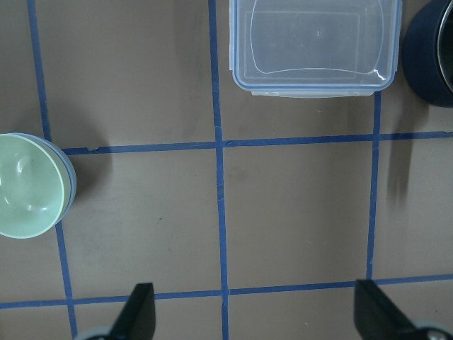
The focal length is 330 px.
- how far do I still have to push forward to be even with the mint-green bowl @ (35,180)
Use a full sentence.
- For the fingertips to be even with the mint-green bowl @ (35,180), the arm must advance 0.314 m.
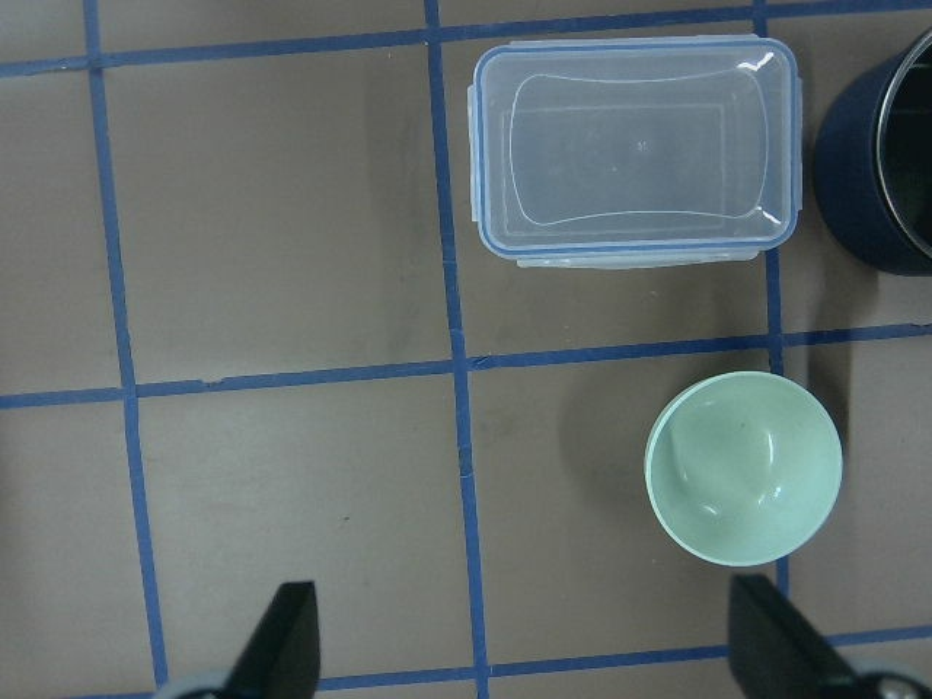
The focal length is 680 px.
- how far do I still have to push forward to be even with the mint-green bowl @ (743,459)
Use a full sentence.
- For the fingertips to be even with the mint-green bowl @ (743,459), the arm must advance 0.340 m.
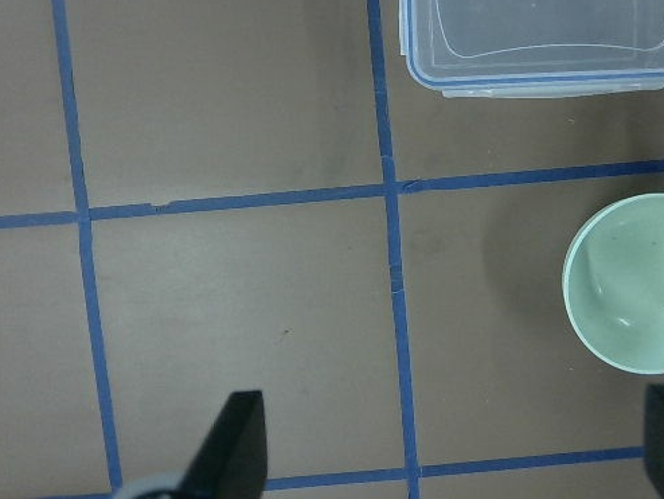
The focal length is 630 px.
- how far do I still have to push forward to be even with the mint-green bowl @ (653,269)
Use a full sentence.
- For the fingertips to be even with the mint-green bowl @ (653,269), the arm must advance 0.337 m.
